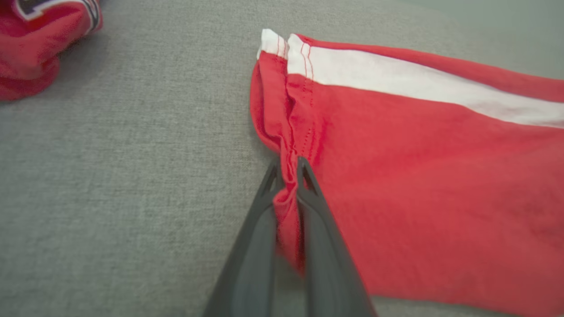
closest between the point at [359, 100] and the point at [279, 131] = point at [279, 131]
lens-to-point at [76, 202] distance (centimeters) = 8.9
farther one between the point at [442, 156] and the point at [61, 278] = point at [442, 156]
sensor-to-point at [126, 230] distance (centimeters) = 8.8
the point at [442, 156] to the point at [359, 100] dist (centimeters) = 6.1
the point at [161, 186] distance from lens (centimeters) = 9.8
